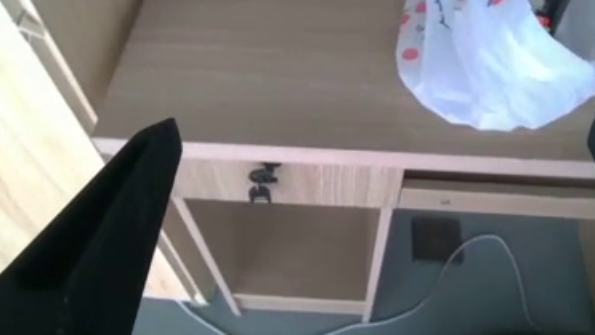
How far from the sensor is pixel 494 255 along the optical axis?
1.20m

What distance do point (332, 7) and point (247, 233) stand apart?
0.62 meters

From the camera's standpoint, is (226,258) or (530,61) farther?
(226,258)

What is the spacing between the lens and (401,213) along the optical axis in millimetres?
1270

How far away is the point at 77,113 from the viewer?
1.918 feet

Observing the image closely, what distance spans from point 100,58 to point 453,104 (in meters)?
0.38

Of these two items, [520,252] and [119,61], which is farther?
[520,252]

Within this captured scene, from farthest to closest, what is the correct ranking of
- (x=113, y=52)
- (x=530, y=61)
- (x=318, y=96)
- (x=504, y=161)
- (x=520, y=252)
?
(x=520, y=252) > (x=113, y=52) > (x=318, y=96) > (x=504, y=161) > (x=530, y=61)

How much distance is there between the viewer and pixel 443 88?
0.51 meters

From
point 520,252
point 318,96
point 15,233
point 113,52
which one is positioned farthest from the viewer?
point 520,252

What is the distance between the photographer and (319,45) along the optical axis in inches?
23.64

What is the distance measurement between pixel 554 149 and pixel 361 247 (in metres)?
0.64

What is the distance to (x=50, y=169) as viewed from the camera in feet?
2.29

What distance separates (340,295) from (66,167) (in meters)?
0.59

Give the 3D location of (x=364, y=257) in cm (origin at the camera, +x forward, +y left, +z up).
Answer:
(106.6, -13.3, -18.0)

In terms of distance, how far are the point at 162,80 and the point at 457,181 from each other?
346mm

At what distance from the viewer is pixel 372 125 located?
0.54 meters

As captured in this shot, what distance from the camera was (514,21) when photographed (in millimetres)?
437

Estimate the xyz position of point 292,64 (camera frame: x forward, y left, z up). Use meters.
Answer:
(0.585, 0.006, 0.112)

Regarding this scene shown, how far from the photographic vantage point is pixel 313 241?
44.40 inches

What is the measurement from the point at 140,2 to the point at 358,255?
2.170ft

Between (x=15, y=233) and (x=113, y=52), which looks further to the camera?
(x=15, y=233)

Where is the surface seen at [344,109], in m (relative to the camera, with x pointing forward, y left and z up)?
(0.548, -0.047, 0.059)
